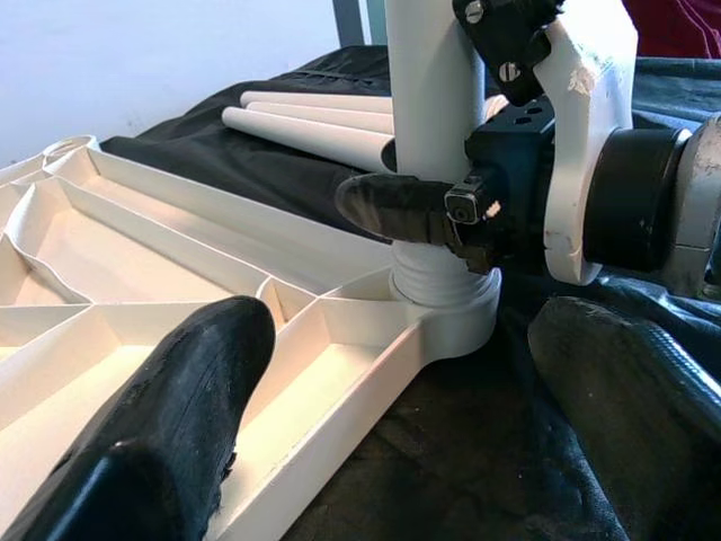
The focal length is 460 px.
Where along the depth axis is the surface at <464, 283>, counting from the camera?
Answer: 19 cm
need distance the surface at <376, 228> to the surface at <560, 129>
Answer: 8 cm
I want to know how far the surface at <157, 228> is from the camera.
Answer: 32 cm
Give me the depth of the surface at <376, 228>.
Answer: 19 cm
